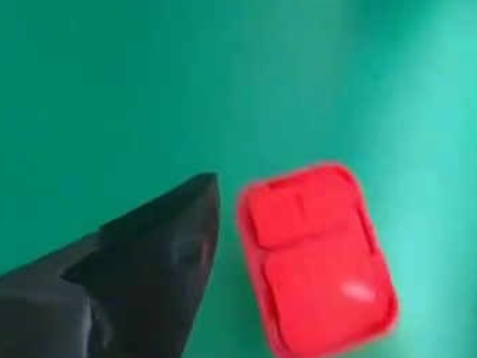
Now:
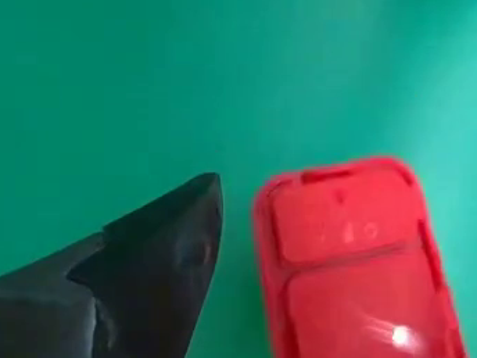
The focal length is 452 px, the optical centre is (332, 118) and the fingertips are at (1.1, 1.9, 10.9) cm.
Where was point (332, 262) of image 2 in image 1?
[297, 241]
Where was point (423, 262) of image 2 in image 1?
[362, 235]
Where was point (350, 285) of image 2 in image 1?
[311, 257]
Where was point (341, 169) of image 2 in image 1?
[298, 174]
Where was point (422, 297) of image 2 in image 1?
[363, 261]
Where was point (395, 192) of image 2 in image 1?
[338, 187]
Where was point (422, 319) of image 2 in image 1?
[365, 274]
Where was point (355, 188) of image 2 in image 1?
[310, 186]
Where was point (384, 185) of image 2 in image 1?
[329, 183]
